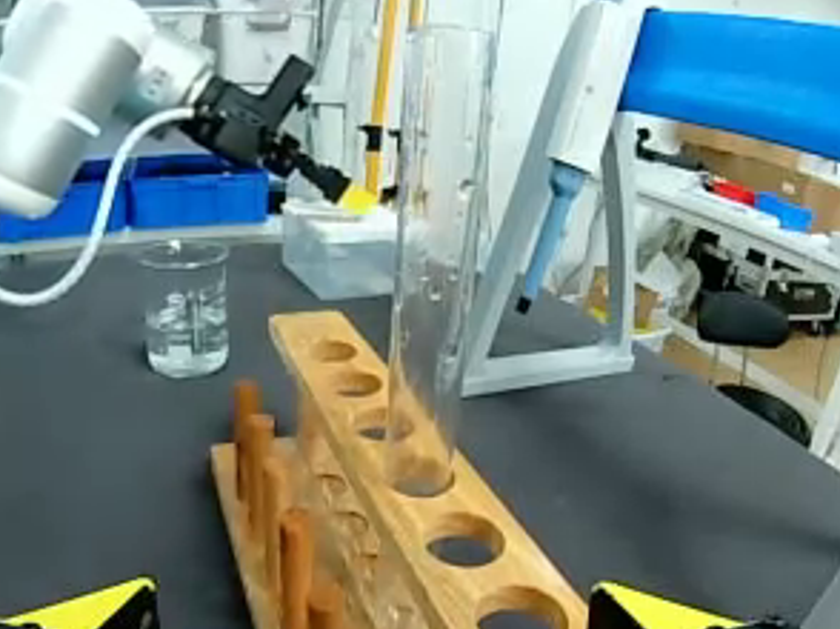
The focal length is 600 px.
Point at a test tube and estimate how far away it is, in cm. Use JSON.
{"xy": [452, 55], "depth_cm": 12.3}
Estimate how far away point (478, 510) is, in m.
0.165
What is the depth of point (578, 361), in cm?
44.1
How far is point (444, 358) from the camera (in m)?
0.160
